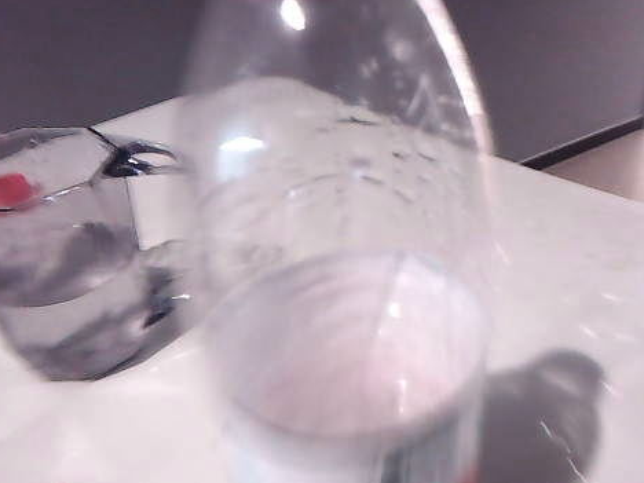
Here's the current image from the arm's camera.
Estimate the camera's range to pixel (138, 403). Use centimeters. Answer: Roughly 30.6 centimeters.
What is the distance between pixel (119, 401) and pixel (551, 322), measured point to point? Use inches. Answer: Roughly 8.9 inches.
